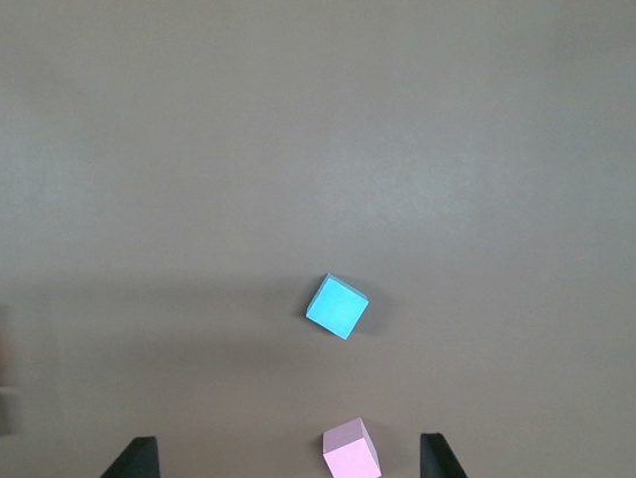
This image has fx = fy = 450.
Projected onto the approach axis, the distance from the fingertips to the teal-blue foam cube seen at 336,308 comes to 41 centimeters.
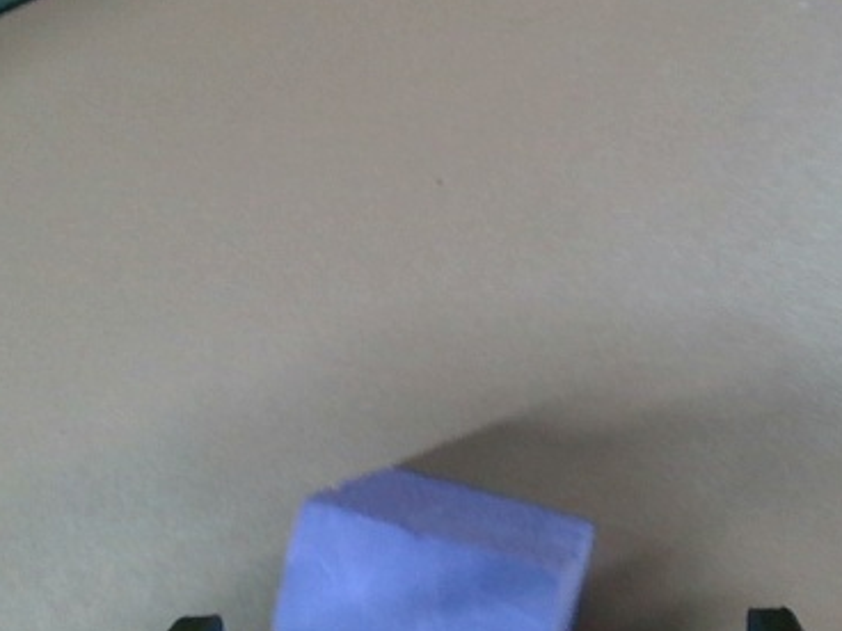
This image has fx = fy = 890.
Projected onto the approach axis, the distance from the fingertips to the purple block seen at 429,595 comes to 2 centimeters.
